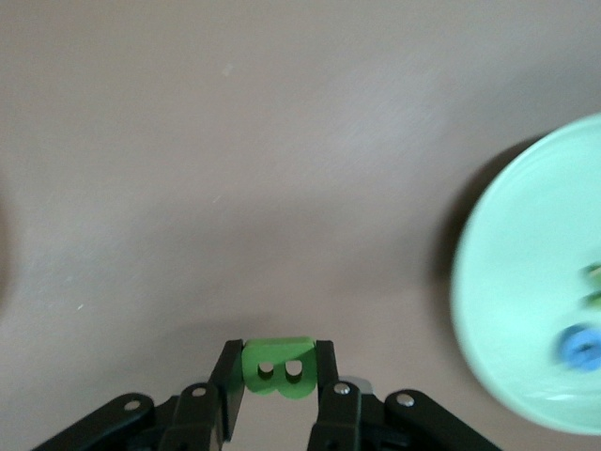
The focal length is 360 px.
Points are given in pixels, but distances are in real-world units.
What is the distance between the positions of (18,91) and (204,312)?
0.183m

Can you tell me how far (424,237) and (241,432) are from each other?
0.186 meters

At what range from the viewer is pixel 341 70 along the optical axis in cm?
22.8

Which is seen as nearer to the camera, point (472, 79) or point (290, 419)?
point (472, 79)

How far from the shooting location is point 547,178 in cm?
23.0

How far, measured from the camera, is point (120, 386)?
0.250m

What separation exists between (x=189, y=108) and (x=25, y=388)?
22.2 centimetres

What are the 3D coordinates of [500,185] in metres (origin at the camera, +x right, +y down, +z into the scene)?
(0.119, -0.025, 0.216)

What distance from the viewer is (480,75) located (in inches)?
9.01

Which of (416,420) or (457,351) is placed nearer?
(416,420)

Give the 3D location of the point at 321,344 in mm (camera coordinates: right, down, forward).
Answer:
(8, 49, 153)

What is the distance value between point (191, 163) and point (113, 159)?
50 millimetres

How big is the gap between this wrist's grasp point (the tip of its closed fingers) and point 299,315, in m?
0.082

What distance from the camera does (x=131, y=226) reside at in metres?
0.237

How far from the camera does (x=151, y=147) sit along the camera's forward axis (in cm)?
23.2

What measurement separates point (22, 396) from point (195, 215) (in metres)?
0.176

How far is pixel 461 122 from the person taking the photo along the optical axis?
232 mm

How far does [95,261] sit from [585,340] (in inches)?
13.03

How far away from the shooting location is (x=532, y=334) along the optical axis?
24.2cm

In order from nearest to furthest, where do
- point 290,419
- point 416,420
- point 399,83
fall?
point 416,420
point 399,83
point 290,419

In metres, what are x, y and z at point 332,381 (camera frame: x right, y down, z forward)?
(0.010, 0.052, 0.121)

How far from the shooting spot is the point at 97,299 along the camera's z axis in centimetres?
24.2

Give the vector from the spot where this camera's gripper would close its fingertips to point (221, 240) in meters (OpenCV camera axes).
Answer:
(-0.043, -0.051, 0.075)

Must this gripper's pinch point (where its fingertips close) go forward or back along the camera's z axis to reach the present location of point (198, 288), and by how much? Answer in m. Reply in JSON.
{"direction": "forward", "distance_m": 0.079}

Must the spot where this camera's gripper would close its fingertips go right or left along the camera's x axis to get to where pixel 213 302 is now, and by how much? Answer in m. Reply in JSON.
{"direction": "left", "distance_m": 0.049}

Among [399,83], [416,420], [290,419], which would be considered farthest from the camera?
[290,419]
